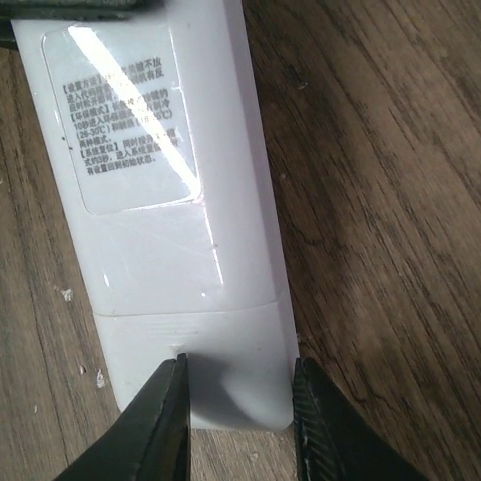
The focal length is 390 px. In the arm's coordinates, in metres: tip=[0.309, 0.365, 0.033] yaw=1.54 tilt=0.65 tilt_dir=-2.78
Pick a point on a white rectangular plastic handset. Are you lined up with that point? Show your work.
White rectangular plastic handset: at (145, 99)
Where the gripper would land, going straight down: (258, 381)
Error right in the image ≈ -0.016 m
Error up in the image ≈ 0.061 m
Image right, in the arm's axes = (cos(yaw), sin(yaw)) = (cos(1.54), sin(1.54)) = (0.031, 1.000)
Image up, in the arm's axes = (-sin(yaw), cos(yaw)) = (-1.000, 0.031)
Move = error right × image right + error up × image up = -0.016 × (0.031, 1.000) + 0.061 × (-1.000, 0.031) = (-0.061, -0.014) m
Goal = tip + move = (0.309, 0.365) + (-0.061, -0.014) = (0.248, 0.351) m
Length of the move = √((-0.061)² + (-0.014)²) = 0.063 m
Lined up (within 0.02 m)? 0.063 ≥ 0.02, so no
